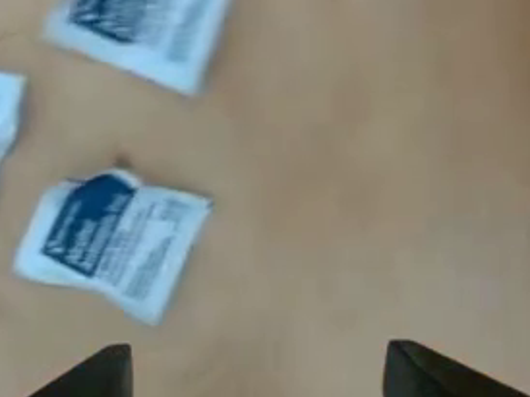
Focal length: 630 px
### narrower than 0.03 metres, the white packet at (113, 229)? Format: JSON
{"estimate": false}

